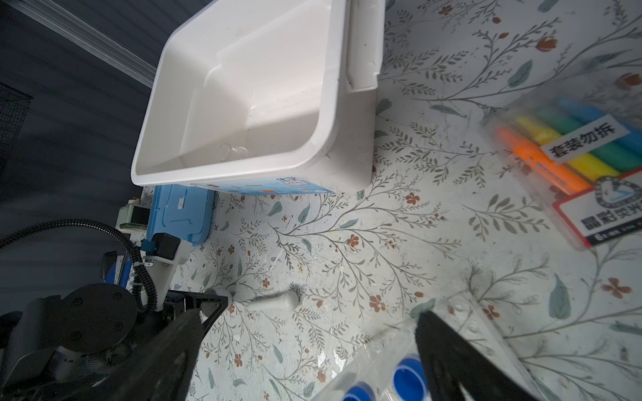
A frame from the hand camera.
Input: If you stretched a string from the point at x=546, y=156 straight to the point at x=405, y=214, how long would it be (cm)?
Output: Roughly 13.4 centimetres in a straight line.
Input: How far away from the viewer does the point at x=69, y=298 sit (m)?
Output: I'd say 0.191 metres.
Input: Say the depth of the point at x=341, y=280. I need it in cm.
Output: The depth is 30.0 centimetres.
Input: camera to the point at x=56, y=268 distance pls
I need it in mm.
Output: Roughly 584 millimetres from the viewpoint.
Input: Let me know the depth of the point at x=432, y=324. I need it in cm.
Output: 8.8 centimetres from the camera.
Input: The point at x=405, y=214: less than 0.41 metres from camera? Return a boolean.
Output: True
